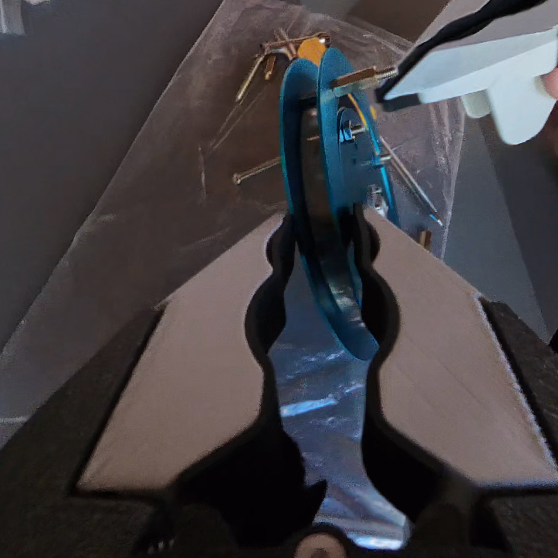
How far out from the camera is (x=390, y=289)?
0.097 m

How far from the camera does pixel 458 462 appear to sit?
65 millimetres

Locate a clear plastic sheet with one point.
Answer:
[154, 230]

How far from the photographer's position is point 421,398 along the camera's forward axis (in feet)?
0.243

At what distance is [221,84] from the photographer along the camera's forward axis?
11.03 inches

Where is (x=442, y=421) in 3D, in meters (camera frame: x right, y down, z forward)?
(0.025, 0.022, 0.070)

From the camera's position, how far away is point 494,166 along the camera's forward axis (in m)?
0.277

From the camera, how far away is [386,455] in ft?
0.236

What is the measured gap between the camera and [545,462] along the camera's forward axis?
64mm

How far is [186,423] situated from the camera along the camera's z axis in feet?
0.243

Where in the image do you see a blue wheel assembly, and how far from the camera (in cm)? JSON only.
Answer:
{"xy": [327, 175], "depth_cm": 13.3}

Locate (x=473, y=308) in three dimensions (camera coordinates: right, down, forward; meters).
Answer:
(0.039, 0.006, 0.091)
